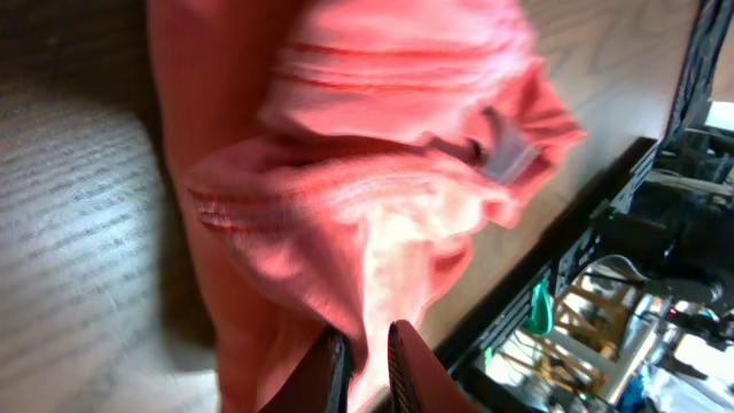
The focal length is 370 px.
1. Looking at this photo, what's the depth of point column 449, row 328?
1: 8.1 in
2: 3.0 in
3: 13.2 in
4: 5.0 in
3
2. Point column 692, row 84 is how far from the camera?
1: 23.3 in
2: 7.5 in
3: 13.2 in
1
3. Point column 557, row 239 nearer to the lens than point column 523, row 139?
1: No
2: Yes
1
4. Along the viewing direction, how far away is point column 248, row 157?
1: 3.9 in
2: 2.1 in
1
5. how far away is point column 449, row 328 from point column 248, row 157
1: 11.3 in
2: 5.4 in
1
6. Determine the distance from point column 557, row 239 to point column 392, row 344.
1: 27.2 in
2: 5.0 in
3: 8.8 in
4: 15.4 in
4
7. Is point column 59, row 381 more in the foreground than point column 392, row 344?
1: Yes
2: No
2
